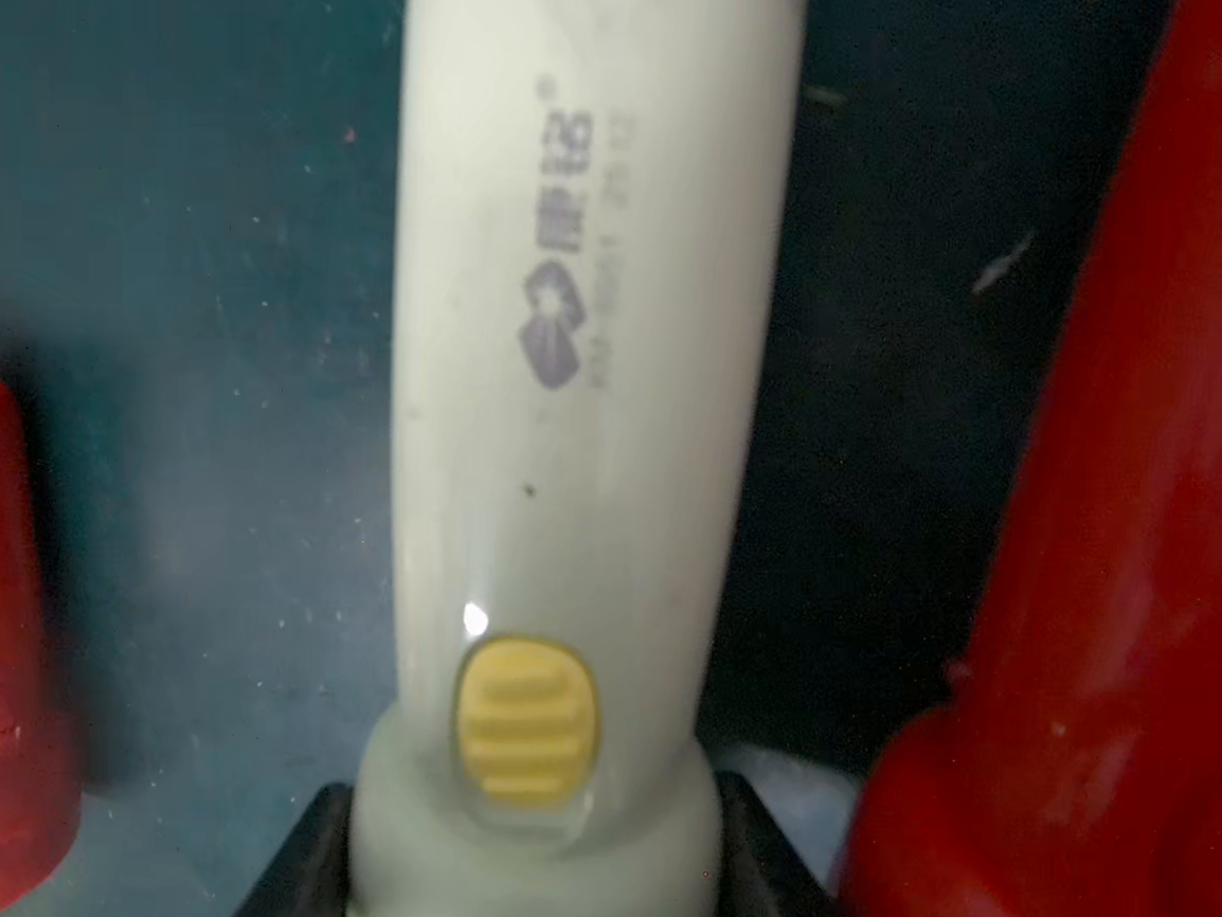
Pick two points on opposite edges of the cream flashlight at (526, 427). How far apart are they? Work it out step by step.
Real span ≈ 3.3 cm
Edge pixels: (390, 418), (749, 442)
Apparent span = √((749 − 390)² + (442 − 418)²) = 360 px
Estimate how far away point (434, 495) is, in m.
0.064
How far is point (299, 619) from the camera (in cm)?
14.9
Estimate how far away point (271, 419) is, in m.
0.138
